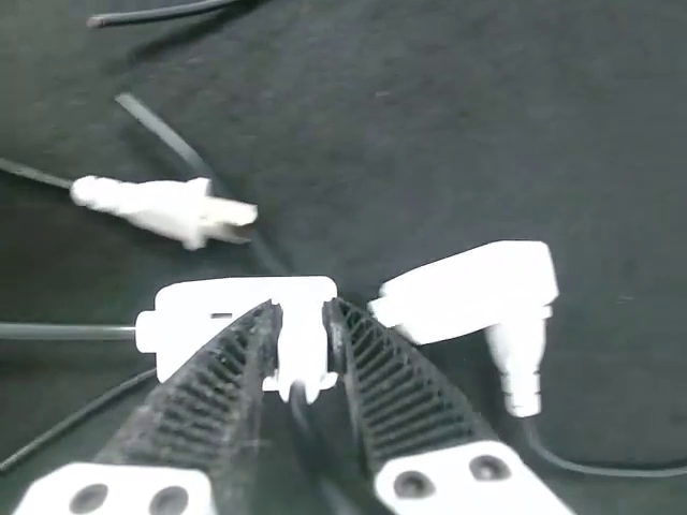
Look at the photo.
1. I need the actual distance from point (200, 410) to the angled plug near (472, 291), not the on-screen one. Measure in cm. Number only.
9.9
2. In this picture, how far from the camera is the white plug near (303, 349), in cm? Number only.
12.2
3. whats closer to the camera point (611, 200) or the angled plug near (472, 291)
angled plug near (472, 291)
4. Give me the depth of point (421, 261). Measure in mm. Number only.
180
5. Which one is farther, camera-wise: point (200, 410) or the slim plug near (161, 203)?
slim plug near (161, 203)
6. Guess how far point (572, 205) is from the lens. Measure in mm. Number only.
192
